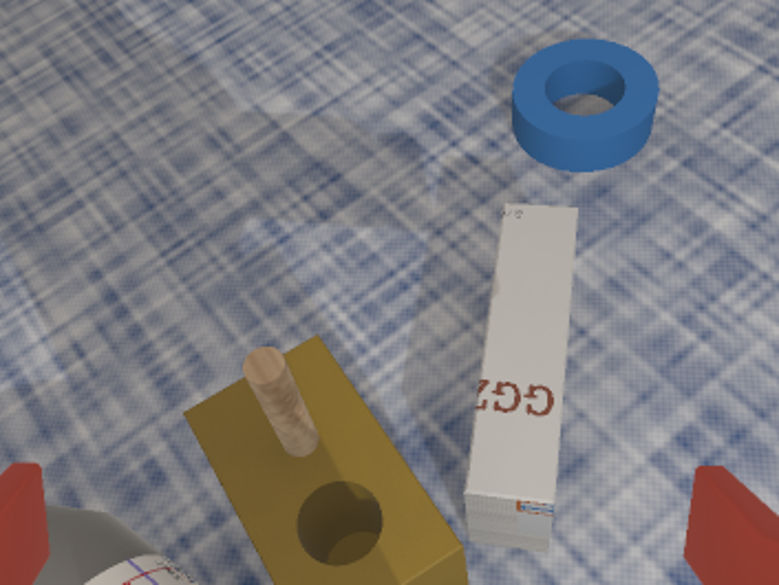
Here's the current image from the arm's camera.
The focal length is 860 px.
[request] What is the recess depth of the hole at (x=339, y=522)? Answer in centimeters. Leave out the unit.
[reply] 4.3
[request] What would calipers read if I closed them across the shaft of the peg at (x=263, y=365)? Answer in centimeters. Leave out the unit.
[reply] 1.0
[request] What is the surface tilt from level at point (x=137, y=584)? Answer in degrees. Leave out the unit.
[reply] 45
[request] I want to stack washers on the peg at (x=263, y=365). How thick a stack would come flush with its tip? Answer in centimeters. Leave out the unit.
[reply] 4.3
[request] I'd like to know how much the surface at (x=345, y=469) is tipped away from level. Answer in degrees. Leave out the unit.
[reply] 2
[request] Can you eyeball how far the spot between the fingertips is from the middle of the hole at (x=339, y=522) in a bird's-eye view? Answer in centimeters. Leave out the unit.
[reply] 3.2
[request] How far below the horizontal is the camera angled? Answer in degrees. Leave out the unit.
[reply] 56
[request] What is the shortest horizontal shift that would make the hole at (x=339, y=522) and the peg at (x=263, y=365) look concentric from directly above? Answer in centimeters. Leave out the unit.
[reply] 2.7
